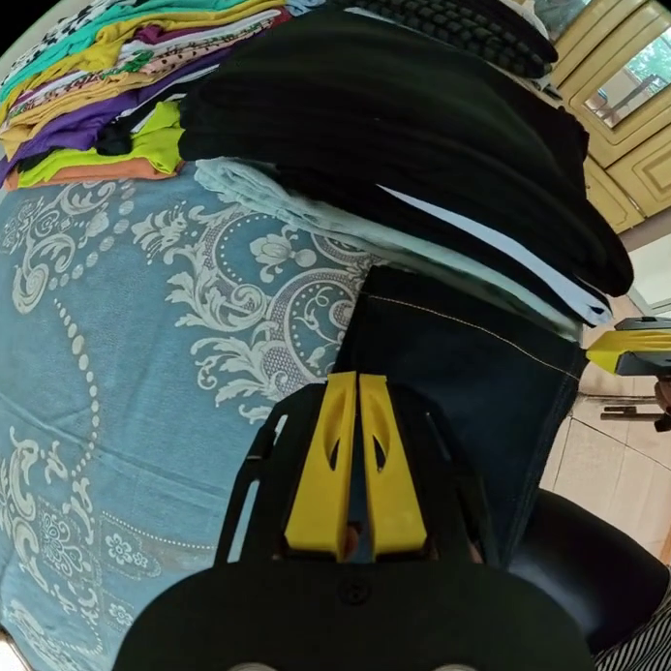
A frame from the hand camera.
[request] Estimate how far from the lens the surface at x=276, y=249 is. Measure in millimetres. Answer in JSON.
[reply] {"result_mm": 349}
[request] Checking: how far is the surface at x=576, y=438 from my camera right now, in millimetres? Answer in JSON.
[reply] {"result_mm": 1134}
[request] Camera-to-surface at x=223, y=506 range, in millimetres? Answer in JSON.
[reply] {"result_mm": 272}
